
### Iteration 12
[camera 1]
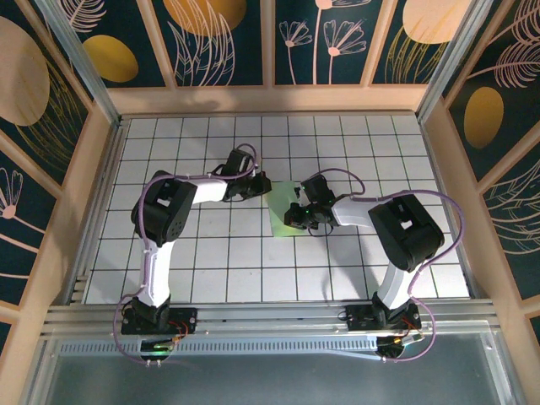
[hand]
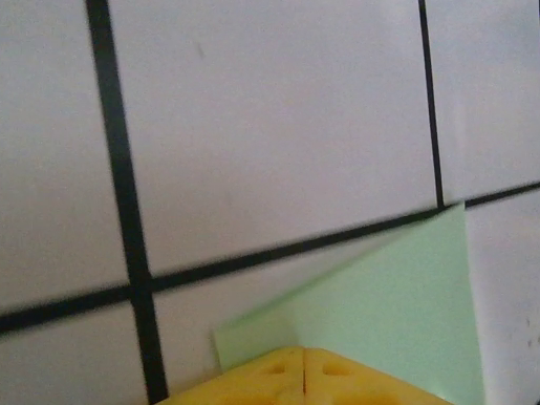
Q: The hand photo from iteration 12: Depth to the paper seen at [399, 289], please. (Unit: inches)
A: 4.7

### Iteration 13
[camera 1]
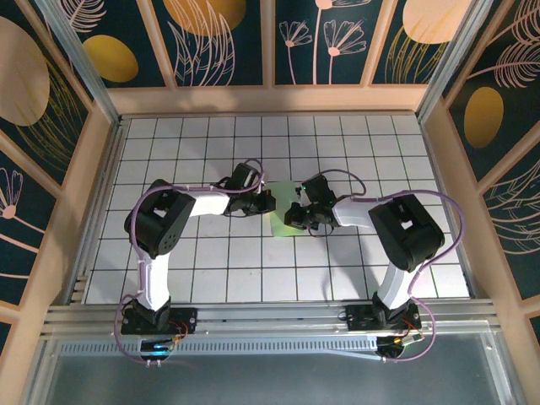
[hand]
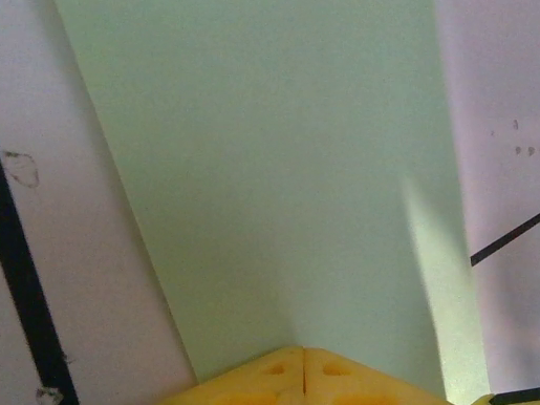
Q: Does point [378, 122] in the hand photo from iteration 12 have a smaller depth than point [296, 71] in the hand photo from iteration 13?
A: No.
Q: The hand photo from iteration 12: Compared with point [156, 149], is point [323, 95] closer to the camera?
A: No.
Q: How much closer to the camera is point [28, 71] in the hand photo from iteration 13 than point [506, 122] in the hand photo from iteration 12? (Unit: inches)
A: 4.0
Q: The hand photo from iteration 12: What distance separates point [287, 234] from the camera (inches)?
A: 3.8
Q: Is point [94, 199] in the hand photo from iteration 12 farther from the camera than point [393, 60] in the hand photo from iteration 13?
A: No.
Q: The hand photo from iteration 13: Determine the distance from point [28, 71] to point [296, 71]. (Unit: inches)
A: 2.0
